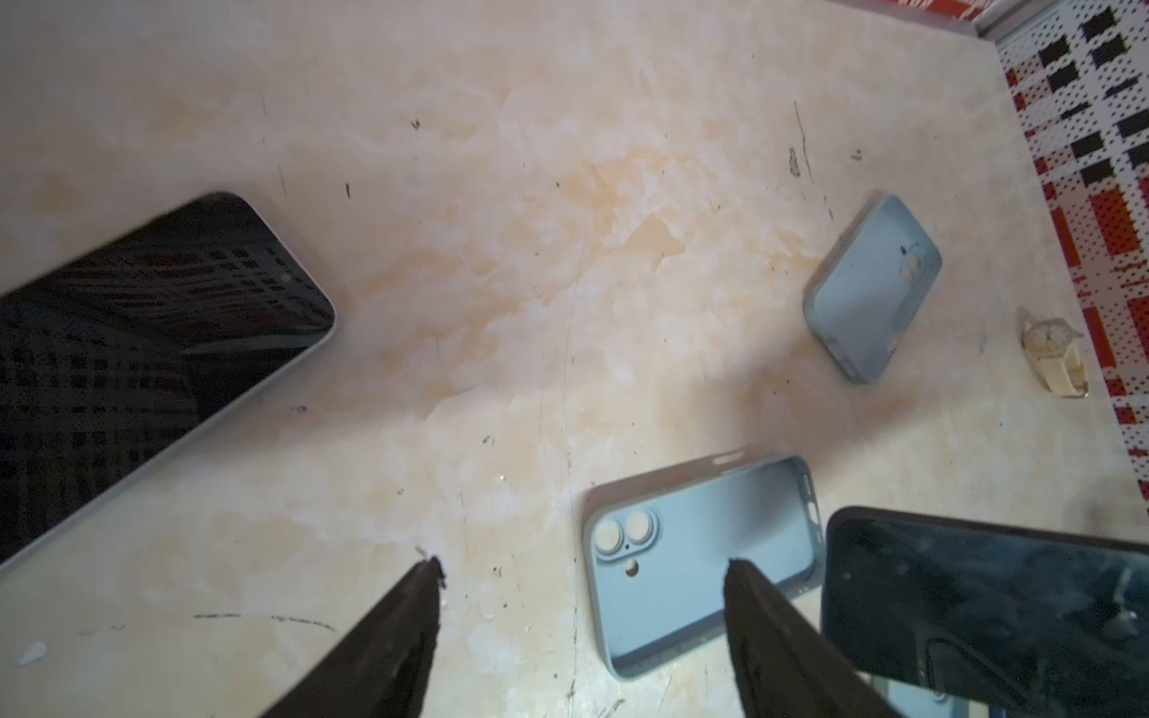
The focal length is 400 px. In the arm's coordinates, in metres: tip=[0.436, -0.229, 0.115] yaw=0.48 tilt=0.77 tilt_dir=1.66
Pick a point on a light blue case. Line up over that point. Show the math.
Light blue case: at (739, 510)
Spot straight below the gripper: (501, 523)
Gap right in the picture: about 0.138 m
Gap up in the picture: about 0.000 m
Picture right, in the arm's axes = (cos(yaw), sin(yaw)) = (cos(0.48), sin(0.48)) = (0.887, 0.462)
Picture up, in the arm's axes = (-sin(yaw), cos(yaw)) = (-0.462, 0.887)
Move = gap right * picture right + gap up * picture up = 0.138 * (0.887, 0.462) + 0.000 * (-0.462, 0.887) = (0.122, 0.064) m
New position = tip + move = (0.436, -0.229) + (0.122, 0.064) = (0.558, -0.165) m
Length of the move = sqrt(0.122^2 + 0.064^2) = 0.138 m
Lined up already (within 0.02 m)? 0.138 >= 0.02, so no
